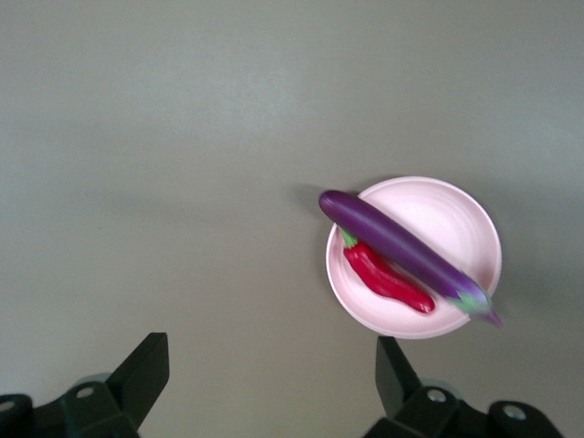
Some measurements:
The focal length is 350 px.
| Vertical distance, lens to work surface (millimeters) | 439 |
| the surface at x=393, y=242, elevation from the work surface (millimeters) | 63 |
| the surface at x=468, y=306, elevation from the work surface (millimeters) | 63 |
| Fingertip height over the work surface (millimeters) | 298 |
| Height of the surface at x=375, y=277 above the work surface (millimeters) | 45 |
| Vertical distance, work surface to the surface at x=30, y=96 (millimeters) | 0 |
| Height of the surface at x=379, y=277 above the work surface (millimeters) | 45 |
